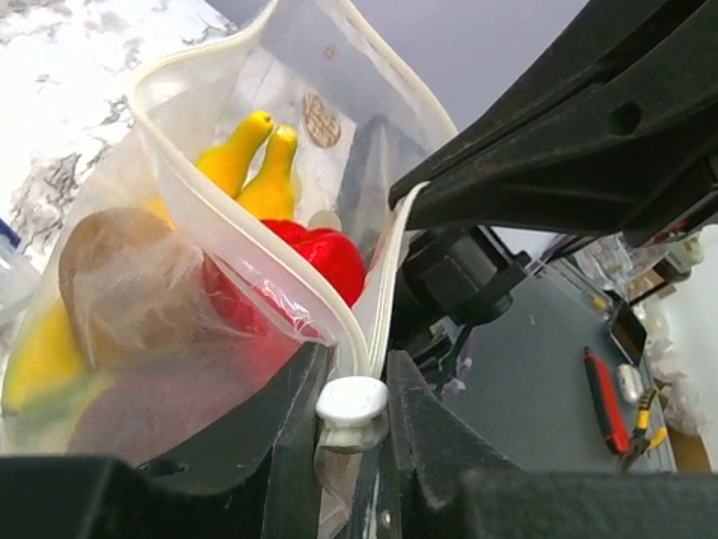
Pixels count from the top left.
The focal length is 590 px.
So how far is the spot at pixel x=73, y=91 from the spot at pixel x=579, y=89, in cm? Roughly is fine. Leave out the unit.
41

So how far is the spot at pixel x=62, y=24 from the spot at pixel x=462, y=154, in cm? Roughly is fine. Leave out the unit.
43

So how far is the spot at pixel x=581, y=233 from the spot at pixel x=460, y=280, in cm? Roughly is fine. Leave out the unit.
24

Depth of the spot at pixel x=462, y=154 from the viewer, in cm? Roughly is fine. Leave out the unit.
18

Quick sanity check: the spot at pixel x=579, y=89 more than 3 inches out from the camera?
Yes

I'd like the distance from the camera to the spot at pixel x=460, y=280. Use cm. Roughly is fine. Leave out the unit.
44

